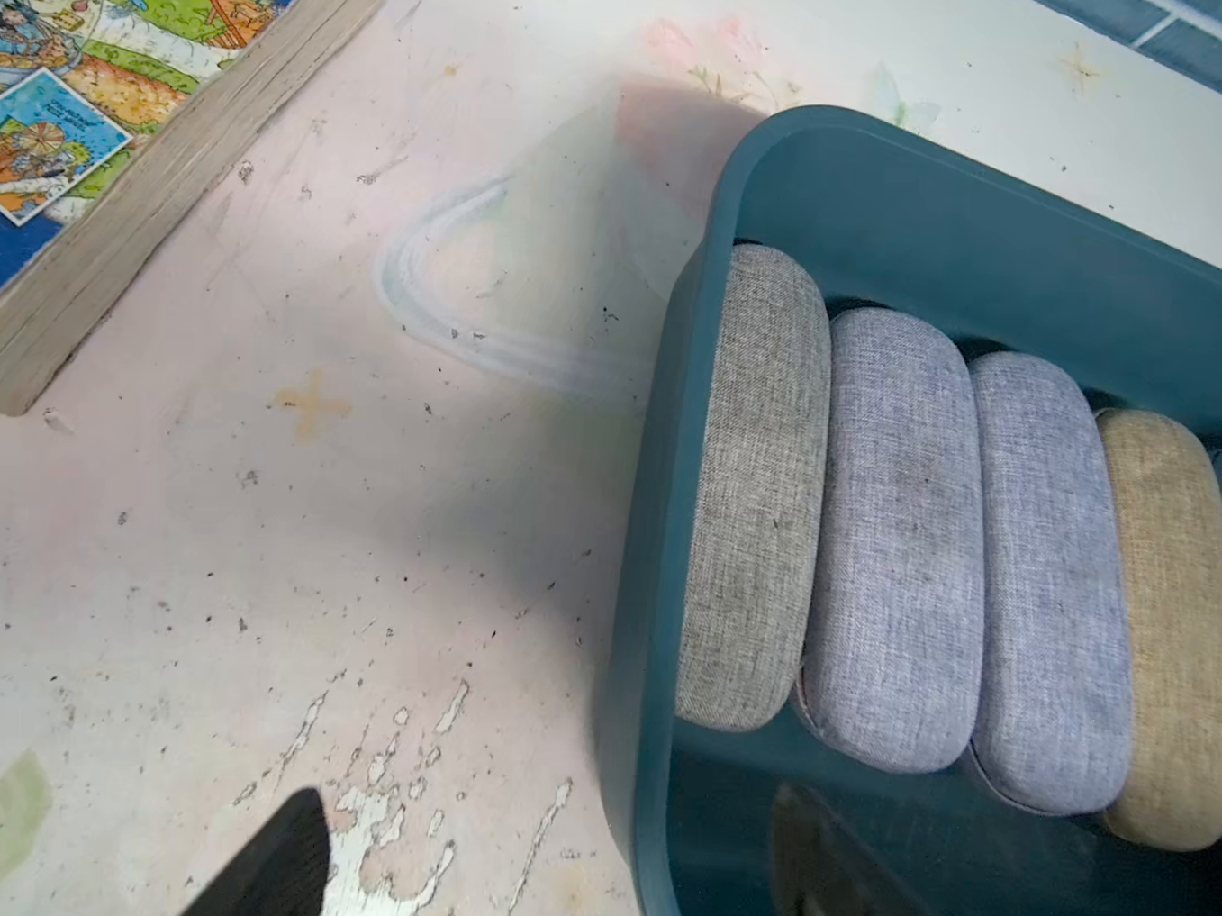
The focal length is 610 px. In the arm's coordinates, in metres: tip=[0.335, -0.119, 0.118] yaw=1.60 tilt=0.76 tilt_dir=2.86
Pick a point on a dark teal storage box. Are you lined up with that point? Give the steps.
Dark teal storage box: pixel (919, 234)
Spot straight below the gripper: (458, 694)
Error right in the picture ≈ 0.159 m
Error up in the picture ≈ 0.150 m
Picture right, in the arm's axes = (cos(yaw), sin(yaw)) = (cos(1.60), sin(1.60)) = (-0.029, 1.000)
Picture up, in the arm's axes = (-sin(yaw), cos(yaw)) = (-1.000, -0.029)
Move = error right × picture right + error up × picture up = 0.159 × (-0.029, 1.000) + 0.150 × (-1.000, -0.029) = (-0.155, 0.155) m
Goal = tip + move = (0.335, -0.119) + (-0.155, 0.155) = (0.180, 0.036) m
Length of the move = √((-0.155)² + 0.155²) = 0.219 m
Lined up (within 0.02 m)? 0.219 ≥ 0.02, so no
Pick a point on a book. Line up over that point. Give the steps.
Book: pixel (1, 58)
Spot straight below the gripper: (458, 694)
Error right in the picture ≈ -0.142 m
Error up in the picture ≈ 0.172 m
Picture right, in the arm's axes = (cos(yaw), sin(yaw)) = (cos(1.60), sin(1.60)) = (-0.029, 1.000)
Picture up, in the arm's axes = (-sin(yaw), cos(yaw)) = (-1.000, -0.029)
Move = error right × picture right + error up × picture up = -0.142 × (-0.029, 1.000) + 0.172 × (-1.000, -0.029) = (-0.168, -0.147) m
Goal = tip + move = (0.335, -0.119) + (-0.168, -0.147) = (0.167, -0.266) m
Length of the move = √((-0.168)² + (-0.147)²) = 0.223 m
Lined up before moving (within 0.02 m)? 0.223 ≥ 0.02, so no
